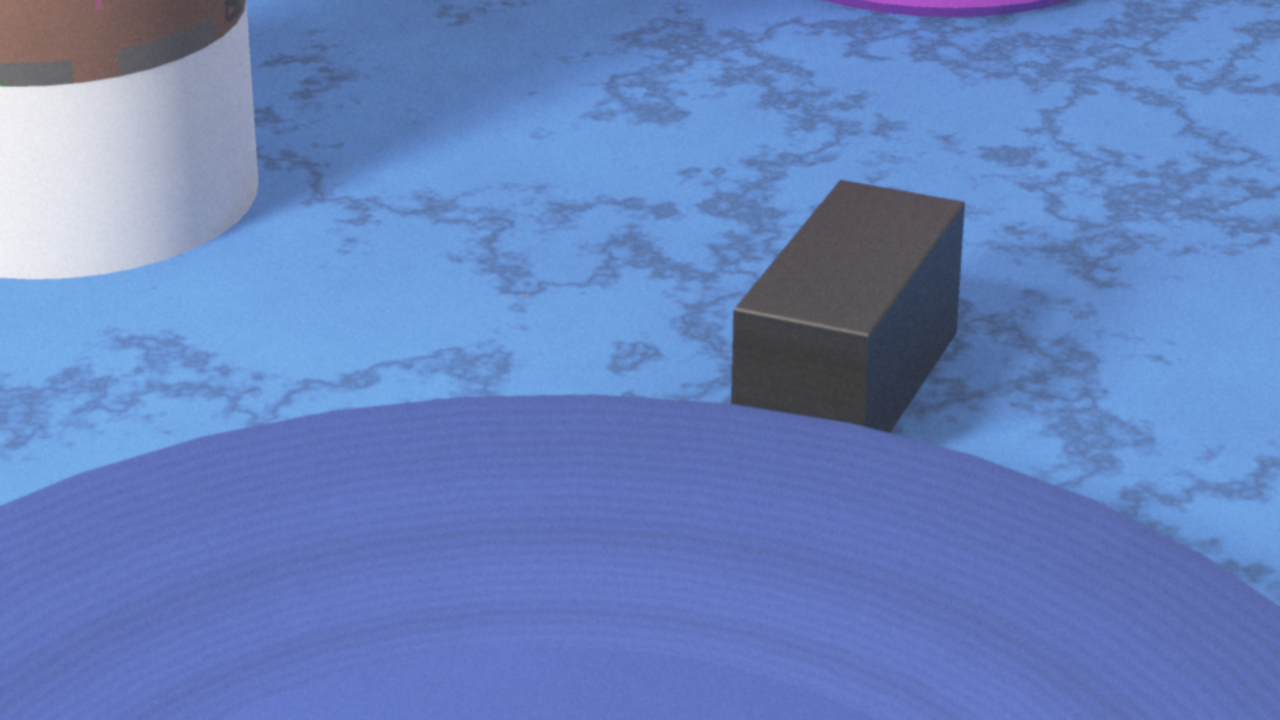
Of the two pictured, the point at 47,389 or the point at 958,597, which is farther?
the point at 47,389

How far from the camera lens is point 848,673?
43.0cm

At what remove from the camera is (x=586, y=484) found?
18.16 inches

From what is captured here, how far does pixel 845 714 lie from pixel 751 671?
0.057ft

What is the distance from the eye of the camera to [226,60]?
556 mm

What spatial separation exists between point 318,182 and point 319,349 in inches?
2.79

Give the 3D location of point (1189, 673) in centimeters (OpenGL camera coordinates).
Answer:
(7.9, -4.5, -41.6)

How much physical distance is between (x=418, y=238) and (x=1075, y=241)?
0.129 metres

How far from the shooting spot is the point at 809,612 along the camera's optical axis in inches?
17.29

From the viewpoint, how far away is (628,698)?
1.399 feet

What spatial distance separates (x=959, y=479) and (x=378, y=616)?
9.4 cm

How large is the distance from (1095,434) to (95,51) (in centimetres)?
19.5

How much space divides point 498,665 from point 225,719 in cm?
4.2

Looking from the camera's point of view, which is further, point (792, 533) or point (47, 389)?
point (47, 389)

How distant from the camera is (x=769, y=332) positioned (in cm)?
48.3

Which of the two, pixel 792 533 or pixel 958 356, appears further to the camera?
pixel 958 356

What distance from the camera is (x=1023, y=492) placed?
0.452 metres

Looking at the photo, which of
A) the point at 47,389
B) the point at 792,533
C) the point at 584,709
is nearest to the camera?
the point at 584,709

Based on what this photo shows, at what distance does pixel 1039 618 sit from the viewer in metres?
0.430

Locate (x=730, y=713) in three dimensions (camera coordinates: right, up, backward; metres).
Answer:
(0.013, -0.052, -0.423)

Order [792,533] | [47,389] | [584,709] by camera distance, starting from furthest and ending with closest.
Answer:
[47,389] → [792,533] → [584,709]

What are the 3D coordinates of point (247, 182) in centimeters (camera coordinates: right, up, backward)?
(-7.8, 3.5, -57.5)

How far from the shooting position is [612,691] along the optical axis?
42.8cm
